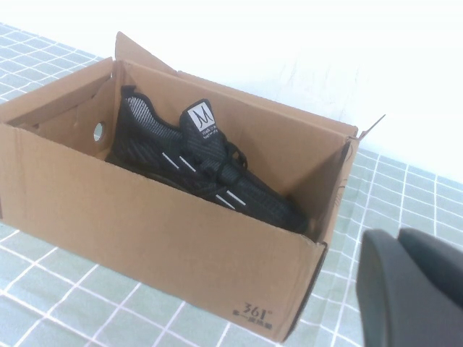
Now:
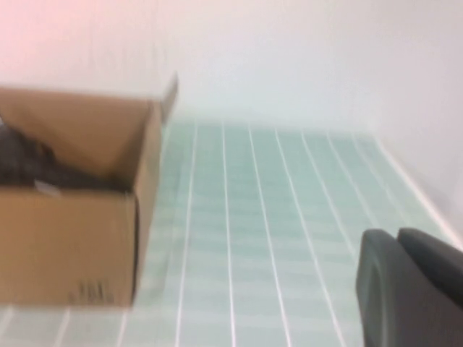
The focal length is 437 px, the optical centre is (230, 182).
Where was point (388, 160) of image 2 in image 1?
out of view
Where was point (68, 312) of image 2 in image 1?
[229, 323]
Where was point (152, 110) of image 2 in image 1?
[348, 148]
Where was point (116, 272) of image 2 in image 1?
[283, 307]
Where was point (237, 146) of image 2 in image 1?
[419, 195]
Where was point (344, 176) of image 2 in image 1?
out of view
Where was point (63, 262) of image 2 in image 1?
[240, 281]
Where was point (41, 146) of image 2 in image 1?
[237, 154]
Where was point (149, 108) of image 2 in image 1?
[346, 145]
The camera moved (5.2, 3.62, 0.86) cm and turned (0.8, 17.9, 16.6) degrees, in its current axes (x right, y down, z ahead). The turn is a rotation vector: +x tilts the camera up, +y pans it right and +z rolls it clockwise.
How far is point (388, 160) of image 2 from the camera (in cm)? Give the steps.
In image 1: out of view, so can't triangulate
Depth by eye ≈ 70.3 cm
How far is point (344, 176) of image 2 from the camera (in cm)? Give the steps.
In image 1: out of view, so can't triangulate
Depth by eye ≈ 64.5 cm
